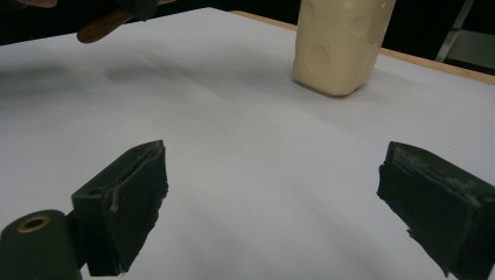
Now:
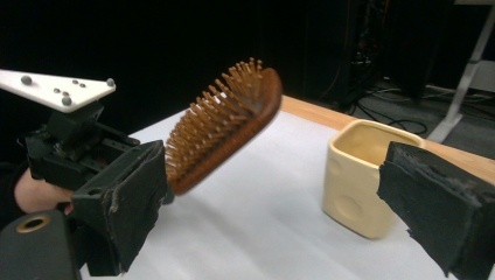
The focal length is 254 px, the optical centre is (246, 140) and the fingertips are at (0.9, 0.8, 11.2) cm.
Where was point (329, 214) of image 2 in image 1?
[297, 78]
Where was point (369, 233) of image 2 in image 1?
[334, 88]
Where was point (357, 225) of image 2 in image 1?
[323, 81]
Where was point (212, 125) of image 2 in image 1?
out of view
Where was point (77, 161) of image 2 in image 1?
out of view
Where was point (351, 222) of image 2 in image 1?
[318, 78]
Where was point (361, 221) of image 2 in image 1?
[328, 71]
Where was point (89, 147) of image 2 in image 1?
out of view
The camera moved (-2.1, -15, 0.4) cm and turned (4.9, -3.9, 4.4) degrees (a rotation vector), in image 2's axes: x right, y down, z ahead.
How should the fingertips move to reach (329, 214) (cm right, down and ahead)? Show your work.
Same point in image 1: (297, 78)
Lens distortion: small
Without the rotation = (297, 78) rotated by (-4.9, 3.9, -4.4) degrees = (310, 95)
Parallax in y = 95 - 214 = -119 px
Pixels from centre = 95 - 140 = -45 px
Depth = (focal length × move down - pixels from centre × move ahead) / parallax = (254 × (-15) - (-45) × 0.4) / (-119) = (-3810 - (-18)) / (-119) = -3792 / (-119) = 31.9 cm
Right of the camera = (x - centre x) × depth / focal length = (329 - 246) × 31.9 / 254 = 10.4 cm
Down from the camera = (y - centre y) × depth / focal length = (214 - 140) × 31.9 / 254 = 9.3 cm
From the fingertips = (right, down, depth) - fingertips = (10.4, 9.3, 31.9) - (0.9, 0.8, 11.2) = (9.5, 8.5, 20.7) cm
If I closed now, would that point be between the fingertips? no
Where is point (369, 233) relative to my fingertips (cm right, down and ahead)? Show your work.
Same point in image 1: (334, 88)
Lens distortion: small
Without the rotation = (334, 88) rotated by (-4.9, 3.9, -4.4) degrees = (349, 102)
Parallax in y = 102 - 233 = -131 px
Pixels from centre = 102 - 140 = -38 px
Depth = (focal length × move down - pixels from centre × move ahead) / parallax = (254 × (-15) - (-38) × 0.4) / (-131) = (-3810 - (-15.2)) / (-131) = -3794.8 / (-131) = 29.0 cm
Right of the camera ≈ 14.1 cm
Down from the camera ≈ 10.7 cm
From the fingertips = (right, down, depth) - fingertips = (14.1, 10.7, 29.0) - (0.9, 0.8, 11.2) = (13.2, 9.9, 17.8) cm
If I closed now, would that point be between the fingertips? no
